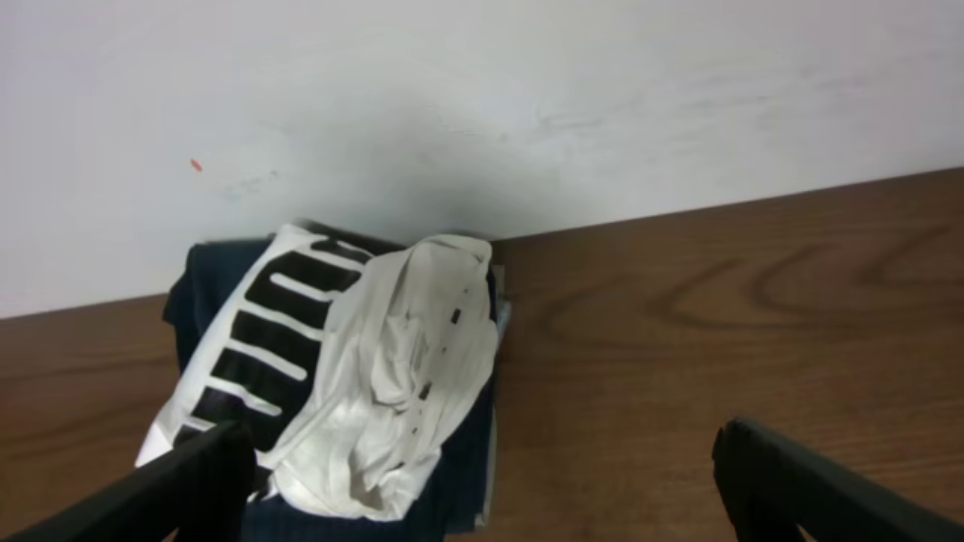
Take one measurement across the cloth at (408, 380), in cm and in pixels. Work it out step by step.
Actual size ≈ 10.7 cm
Edge pixels: (323, 351), (472, 403)
Size in the image = √((472 − 323)² + (403 − 351)²) = 158 px
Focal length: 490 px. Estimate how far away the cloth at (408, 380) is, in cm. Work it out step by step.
Distance from the camera = focal length × actual size / size in the image = 490 × 10.7 / 158 = 33.2 cm
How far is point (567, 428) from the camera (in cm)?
41.6
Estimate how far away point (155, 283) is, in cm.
51.0
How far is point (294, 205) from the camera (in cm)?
43.2
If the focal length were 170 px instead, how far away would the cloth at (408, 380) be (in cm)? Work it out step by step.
Distance from the camera = focal length × actual size / size in the image = 170 × 10.7 / 158 = 11.5 cm
